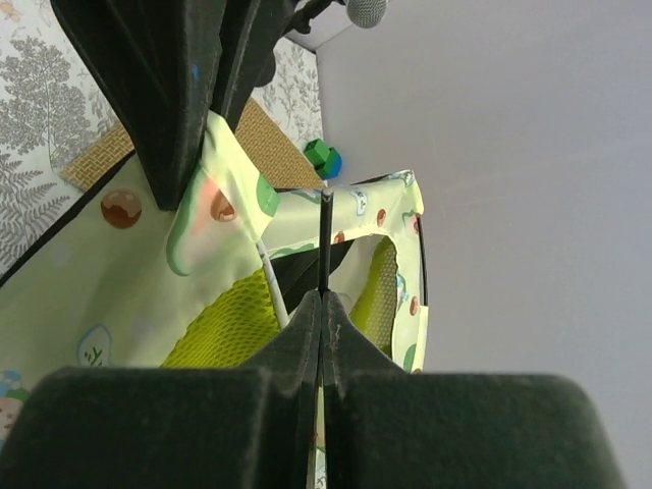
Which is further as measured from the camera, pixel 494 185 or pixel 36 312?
pixel 494 185

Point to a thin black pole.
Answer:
(326, 240)

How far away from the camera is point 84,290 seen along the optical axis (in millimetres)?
142

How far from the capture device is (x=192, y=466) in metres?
0.030

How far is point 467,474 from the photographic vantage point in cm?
2.9

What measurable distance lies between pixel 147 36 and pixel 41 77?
463mm

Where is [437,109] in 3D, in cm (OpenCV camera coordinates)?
(19.5, -24.5, 70.1)

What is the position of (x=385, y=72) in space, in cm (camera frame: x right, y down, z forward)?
(11.4, -33.9, 76.8)

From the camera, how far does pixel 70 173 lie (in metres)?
0.467

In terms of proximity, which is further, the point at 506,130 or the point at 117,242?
the point at 506,130

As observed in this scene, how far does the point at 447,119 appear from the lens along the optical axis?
689 millimetres

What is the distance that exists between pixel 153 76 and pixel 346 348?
0.101m

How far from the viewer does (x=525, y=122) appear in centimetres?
60.9

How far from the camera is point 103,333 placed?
0.474ft

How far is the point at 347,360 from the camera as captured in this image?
0.084 metres

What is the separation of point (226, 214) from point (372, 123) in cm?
70.0

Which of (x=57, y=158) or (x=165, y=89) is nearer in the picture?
(x=165, y=89)

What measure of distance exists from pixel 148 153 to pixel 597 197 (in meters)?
0.606
